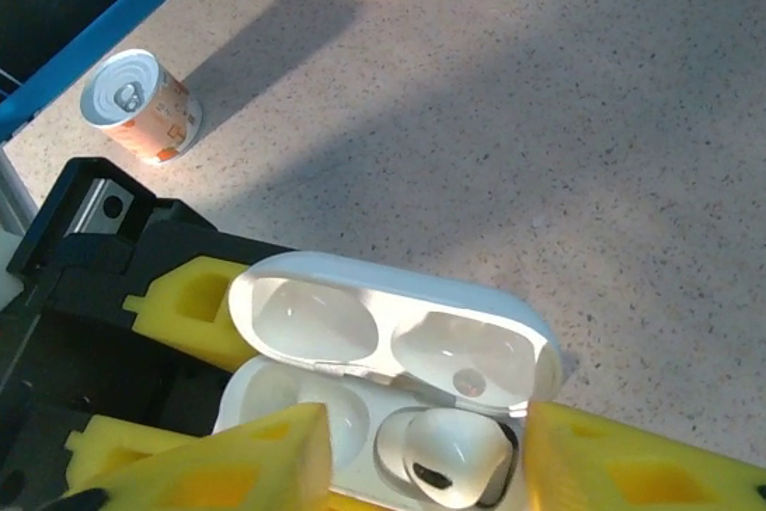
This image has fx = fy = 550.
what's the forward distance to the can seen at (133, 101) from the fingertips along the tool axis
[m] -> roughly 0.367m
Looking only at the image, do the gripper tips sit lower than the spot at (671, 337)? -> yes
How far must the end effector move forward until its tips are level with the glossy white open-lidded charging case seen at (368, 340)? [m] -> roughly 0.010m
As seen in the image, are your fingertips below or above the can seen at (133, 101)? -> below
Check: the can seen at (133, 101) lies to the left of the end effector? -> yes
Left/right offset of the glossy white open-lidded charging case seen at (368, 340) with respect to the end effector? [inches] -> left by 0.4in
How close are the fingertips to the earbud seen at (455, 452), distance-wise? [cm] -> roughly 0.6cm
